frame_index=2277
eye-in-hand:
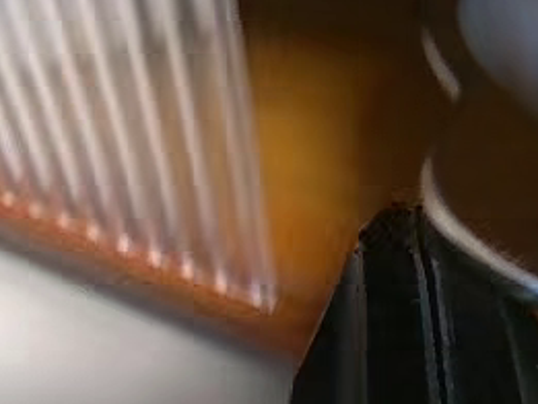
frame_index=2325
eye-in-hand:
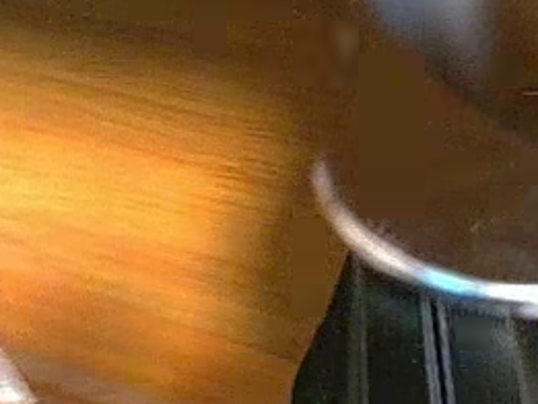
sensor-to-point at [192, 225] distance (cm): 17.3
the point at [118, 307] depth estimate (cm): 16.1
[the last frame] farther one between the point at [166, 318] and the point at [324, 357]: point at [166, 318]
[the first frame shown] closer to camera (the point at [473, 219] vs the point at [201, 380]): point at [473, 219]
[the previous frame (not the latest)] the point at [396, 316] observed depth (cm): 8.1
